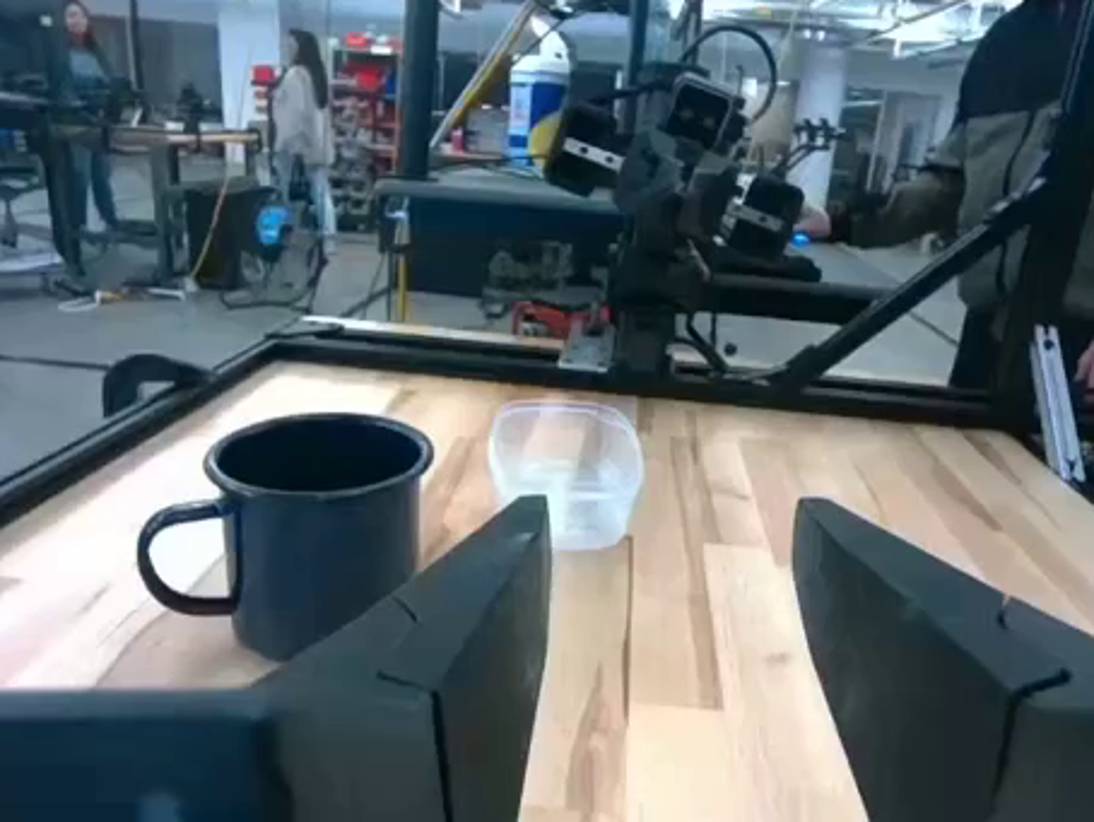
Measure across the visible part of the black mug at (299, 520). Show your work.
True span ~ 12.9 cm
Edges: (177, 609), (419, 434)
Span in pixels = sqrt((419 - 177)**2 + (609 - 434)**2) = 299 px
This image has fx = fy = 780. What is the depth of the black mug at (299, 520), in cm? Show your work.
Depth = focal length * true span / span in pixels = 780 * 12.9 / 299 = 33.7 cm
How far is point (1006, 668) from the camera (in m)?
0.062
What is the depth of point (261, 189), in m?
3.322
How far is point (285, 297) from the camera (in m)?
3.231
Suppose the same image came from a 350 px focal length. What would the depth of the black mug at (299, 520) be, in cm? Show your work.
Depth = focal length * true span / span in pixels = 350 * 12.9 / 299 = 15.1 cm
